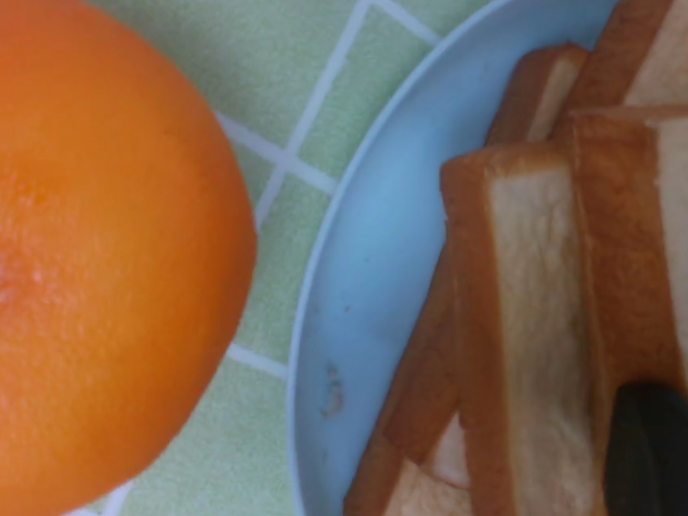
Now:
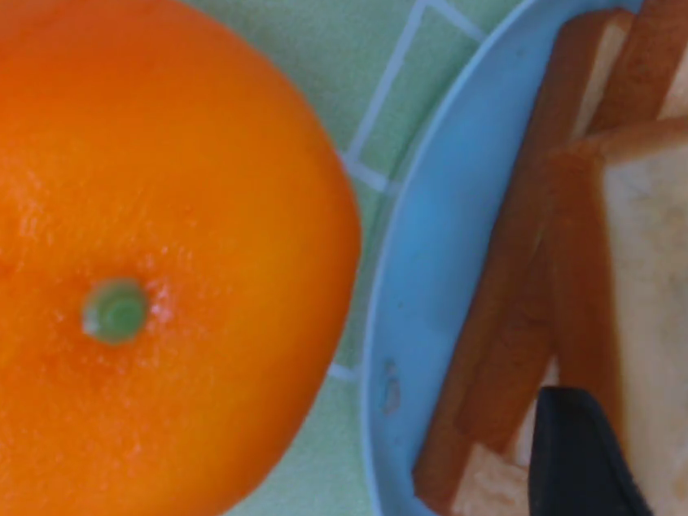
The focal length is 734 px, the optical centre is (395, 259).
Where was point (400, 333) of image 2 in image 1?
[341, 334]
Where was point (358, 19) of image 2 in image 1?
[296, 16]
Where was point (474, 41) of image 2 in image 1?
[426, 43]
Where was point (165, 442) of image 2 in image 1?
[3, 423]
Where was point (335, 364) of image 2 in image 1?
[274, 364]
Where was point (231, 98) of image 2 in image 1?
[89, 79]
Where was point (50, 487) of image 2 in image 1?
out of view
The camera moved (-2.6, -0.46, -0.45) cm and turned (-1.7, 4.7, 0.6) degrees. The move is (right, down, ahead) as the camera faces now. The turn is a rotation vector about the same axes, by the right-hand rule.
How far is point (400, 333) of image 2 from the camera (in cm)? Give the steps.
Same point in image 1: (341, 334)
Lens distortion: small
With the camera's turn undone = (341, 334) rotated by (1.7, -4.7, -0.6) degrees = (281, 314)
Parallax in x = 281 - 400 = -119 px
Pixels from centre = 281 - 395 = -114 px
Depth = (focal length * move right - pixels from centre * move ahead) / parallax = (734 * (-2.6) - (-114) * (-0.45)) / (-119) = (-1908.4 - 51.3) / (-119) = -1959.7 / (-119) = 16.5 cm
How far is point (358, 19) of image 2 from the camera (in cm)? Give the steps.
Same point in image 1: (296, 16)
Lens distortion: small
With the camera's turn undone = (296, 16) rotated by (1.7, -4.7, -0.6) degrees = (230, -11)
Parallax in x = 230 - 358 = -128 px
Pixels from centre = 230 - 395 = -165 px
Depth = (focal length * move right - pixels from centre * move ahead) / parallax = (734 * (-2.6) - (-165) * (-0.45)) / (-128) = (-1908.4 - 74.25) / (-128) = -1982.65 / (-128) = 15.5 cm
